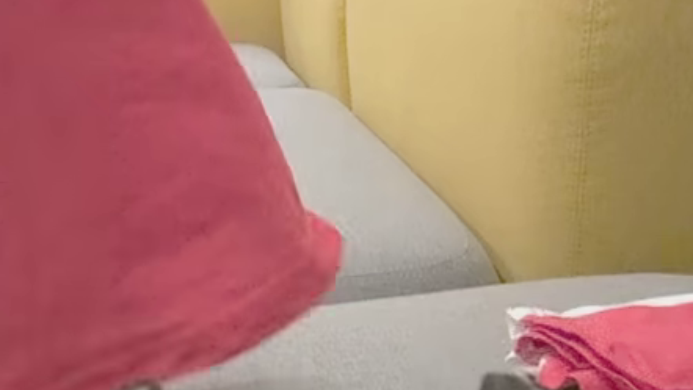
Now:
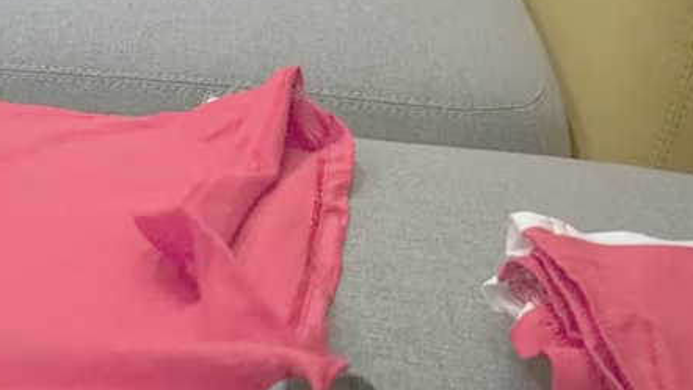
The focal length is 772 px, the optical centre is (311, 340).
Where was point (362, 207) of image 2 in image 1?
[390, 340]
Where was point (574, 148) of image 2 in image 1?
[504, 279]
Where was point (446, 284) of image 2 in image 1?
[472, 372]
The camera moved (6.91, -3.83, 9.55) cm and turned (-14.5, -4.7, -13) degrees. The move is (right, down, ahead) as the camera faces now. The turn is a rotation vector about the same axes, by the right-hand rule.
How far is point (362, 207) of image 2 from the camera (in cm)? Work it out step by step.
Same point in image 1: (390, 340)
Lens distortion: small
With the camera's turn undone = (390, 340) rotated by (14.5, 4.7, 13) degrees = (478, 167)
Shift in x = 478 - 362 = 116 px
Pixels from centre = 478 - 311 = 167 px
Depth = (focal length * move right - pixels from centre * move ahead) / shift = (772 * 6.91 - 167 * 9.55) / 116 = (5334.52 - 1594.85) / 116 = 3739.67 / 116 = 32.2 cm
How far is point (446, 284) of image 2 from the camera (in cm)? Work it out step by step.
Same point in image 1: (472, 372)
Lens distortion: small
With the camera's turn undone = (472, 372) rotated by (14.5, 4.7, 13) degrees = (553, 219)
Shift in x = 553 - 446 = 107 px
Pixels from centre = 553 - 311 = 242 px
Depth = (focal length * move right - pixels from centre * move ahead) / shift = (772 * 6.91 - 242 * 9.55) / 107 = (5334.52 - 2311.1) / 107 = 3023.42 / 107 = 28.3 cm
